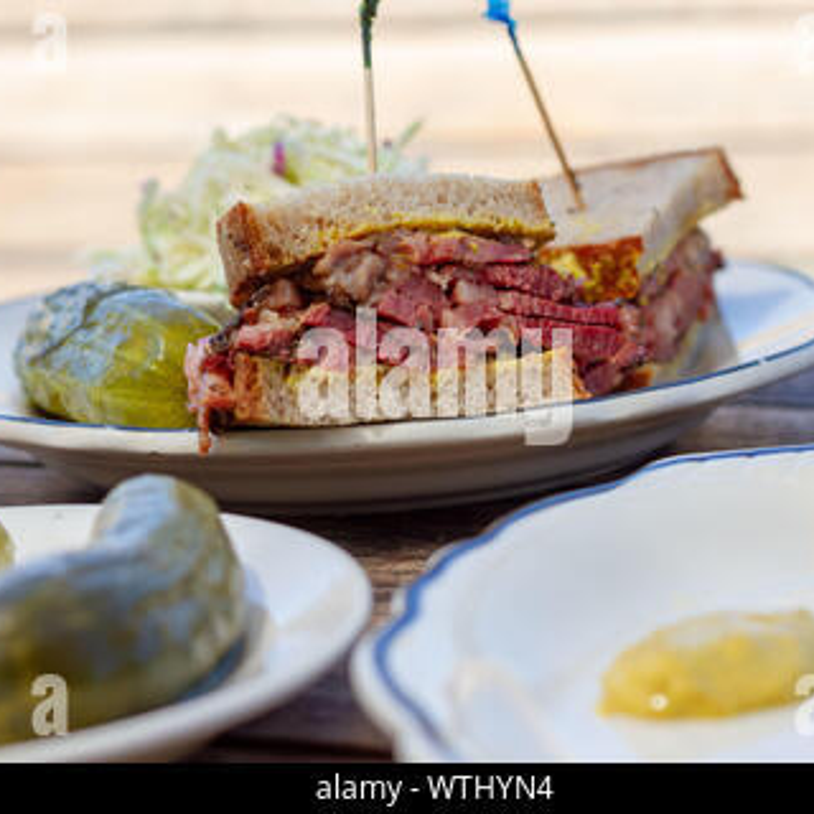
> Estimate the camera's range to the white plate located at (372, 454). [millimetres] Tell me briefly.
About 543 millimeters.
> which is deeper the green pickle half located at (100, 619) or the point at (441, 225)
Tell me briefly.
The point at (441, 225), it's more distant.
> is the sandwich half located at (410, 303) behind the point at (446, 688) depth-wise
Yes.
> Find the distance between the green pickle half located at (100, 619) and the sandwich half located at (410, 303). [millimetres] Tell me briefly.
approx 212 millimeters
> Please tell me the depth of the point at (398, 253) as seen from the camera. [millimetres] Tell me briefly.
599 millimeters or so.
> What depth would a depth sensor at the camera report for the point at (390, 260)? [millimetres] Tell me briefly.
598 millimeters, roughly.
